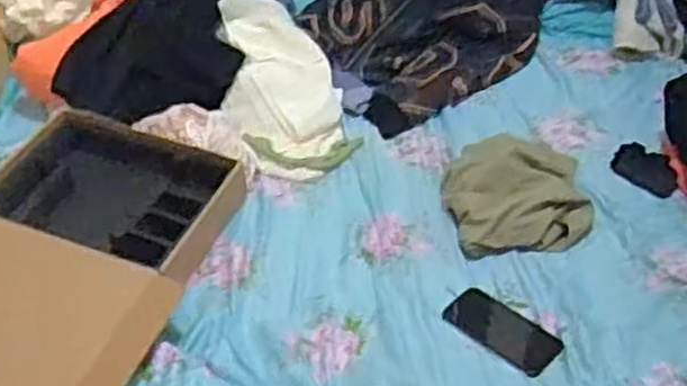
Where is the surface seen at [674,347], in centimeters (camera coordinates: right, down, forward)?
(43.8, 20.4, 112.1)

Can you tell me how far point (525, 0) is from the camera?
1576mm

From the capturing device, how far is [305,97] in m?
1.443

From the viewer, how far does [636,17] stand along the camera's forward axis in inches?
61.31

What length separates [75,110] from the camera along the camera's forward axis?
4.489 ft

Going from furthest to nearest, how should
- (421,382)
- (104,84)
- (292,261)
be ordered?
(104,84) → (292,261) → (421,382)

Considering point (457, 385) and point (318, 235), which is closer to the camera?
point (457, 385)

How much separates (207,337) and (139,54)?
1.771 feet

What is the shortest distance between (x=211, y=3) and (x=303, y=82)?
0.214 metres

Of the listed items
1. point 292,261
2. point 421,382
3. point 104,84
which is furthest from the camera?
point 104,84

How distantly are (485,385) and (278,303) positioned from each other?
1.022 feet

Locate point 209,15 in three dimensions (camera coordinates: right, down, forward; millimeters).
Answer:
(-233, -309, 1464)

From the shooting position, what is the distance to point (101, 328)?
1.147 m

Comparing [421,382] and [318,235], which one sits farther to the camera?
[318,235]

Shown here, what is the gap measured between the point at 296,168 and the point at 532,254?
41.1 cm

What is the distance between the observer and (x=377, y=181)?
1.382 metres

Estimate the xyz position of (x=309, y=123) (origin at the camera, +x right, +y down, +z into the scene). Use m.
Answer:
(-0.057, -0.118, 1.429)

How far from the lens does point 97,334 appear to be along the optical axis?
114.6cm

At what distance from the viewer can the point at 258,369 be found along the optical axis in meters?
1.099

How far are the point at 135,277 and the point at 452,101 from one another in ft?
2.123

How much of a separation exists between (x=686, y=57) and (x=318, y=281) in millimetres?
795

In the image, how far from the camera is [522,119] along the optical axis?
1.484m
